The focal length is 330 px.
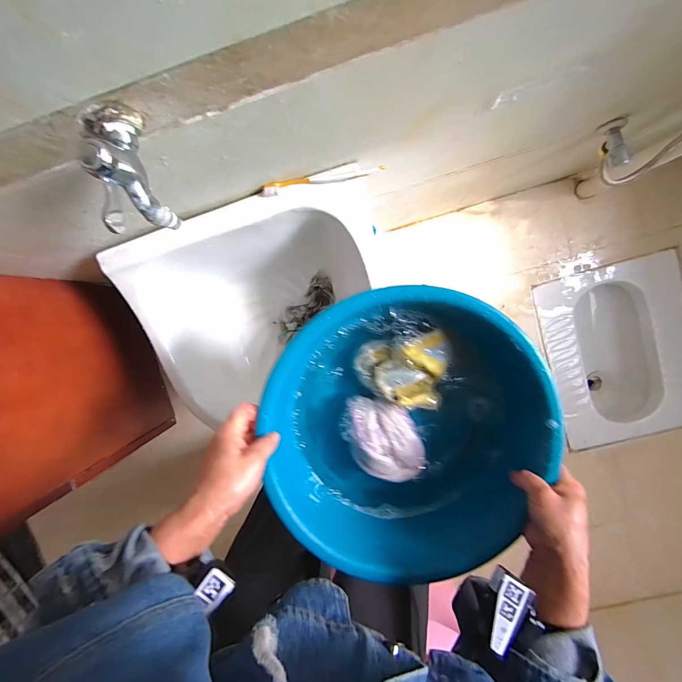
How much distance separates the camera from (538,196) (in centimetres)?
106.3

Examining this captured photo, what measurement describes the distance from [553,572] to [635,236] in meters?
1.182

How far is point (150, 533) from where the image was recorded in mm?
299

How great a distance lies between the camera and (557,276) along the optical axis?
41.71 inches

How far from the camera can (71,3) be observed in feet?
0.598

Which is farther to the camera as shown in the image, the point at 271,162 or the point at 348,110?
the point at 271,162

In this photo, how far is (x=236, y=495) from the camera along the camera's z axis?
318mm

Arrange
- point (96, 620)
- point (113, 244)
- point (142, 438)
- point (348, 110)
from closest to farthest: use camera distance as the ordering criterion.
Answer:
point (96, 620) < point (348, 110) < point (113, 244) < point (142, 438)

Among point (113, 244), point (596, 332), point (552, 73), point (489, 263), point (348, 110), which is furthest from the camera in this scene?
point (596, 332)

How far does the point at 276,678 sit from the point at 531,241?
1.189 metres

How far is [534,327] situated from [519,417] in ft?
2.683

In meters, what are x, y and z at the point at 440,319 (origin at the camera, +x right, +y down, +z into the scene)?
(0.126, -0.028, 0.424)

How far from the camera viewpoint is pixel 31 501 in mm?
504

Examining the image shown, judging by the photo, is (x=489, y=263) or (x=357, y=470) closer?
(x=357, y=470)

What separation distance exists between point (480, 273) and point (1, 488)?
3.984 feet

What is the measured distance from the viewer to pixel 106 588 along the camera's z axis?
0.268 metres

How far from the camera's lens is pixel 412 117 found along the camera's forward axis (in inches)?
16.59

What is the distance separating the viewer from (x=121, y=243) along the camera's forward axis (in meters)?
0.535

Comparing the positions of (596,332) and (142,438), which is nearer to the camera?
(142,438)

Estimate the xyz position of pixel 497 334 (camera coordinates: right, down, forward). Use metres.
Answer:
(0.180, -0.008, 0.385)

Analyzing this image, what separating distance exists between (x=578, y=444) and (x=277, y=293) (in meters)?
1.119

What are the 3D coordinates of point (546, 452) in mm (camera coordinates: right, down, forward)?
(234, 128, 380)

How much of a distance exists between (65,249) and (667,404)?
1645 millimetres
